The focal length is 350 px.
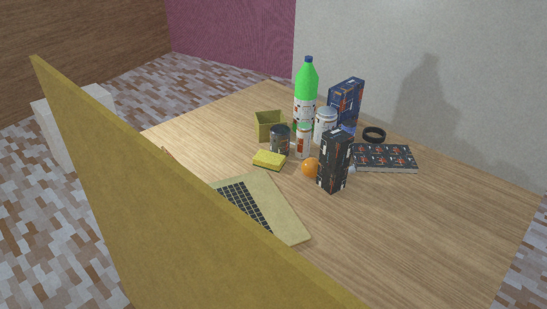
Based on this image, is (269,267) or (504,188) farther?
(504,188)

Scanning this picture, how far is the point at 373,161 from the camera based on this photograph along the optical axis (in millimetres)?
1253

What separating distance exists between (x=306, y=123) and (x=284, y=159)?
0.149m

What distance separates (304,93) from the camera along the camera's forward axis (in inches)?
51.90

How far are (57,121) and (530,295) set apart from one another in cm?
236.8

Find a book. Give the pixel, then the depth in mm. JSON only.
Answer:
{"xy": [384, 158], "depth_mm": 1270}

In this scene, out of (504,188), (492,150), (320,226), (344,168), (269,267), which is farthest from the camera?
(492,150)

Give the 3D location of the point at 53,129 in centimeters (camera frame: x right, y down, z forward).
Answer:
(-149.2, -17.3, 236.9)

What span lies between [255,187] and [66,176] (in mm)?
2034

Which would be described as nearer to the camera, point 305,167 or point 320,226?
point 320,226

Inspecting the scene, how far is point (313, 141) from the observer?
1378 millimetres

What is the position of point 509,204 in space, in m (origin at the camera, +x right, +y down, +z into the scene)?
(0.759, 0.161, 1.125)

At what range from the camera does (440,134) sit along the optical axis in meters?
1.536

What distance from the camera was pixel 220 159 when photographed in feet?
4.200

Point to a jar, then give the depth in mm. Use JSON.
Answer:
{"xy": [324, 121], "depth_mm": 1292}

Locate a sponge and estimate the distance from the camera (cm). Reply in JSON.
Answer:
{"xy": [269, 160], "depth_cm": 123.1}

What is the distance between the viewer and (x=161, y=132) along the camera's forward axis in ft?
4.656

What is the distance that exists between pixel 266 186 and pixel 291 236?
0.222 metres

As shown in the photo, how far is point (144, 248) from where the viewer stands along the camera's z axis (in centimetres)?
104.4

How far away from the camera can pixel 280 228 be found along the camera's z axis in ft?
3.309
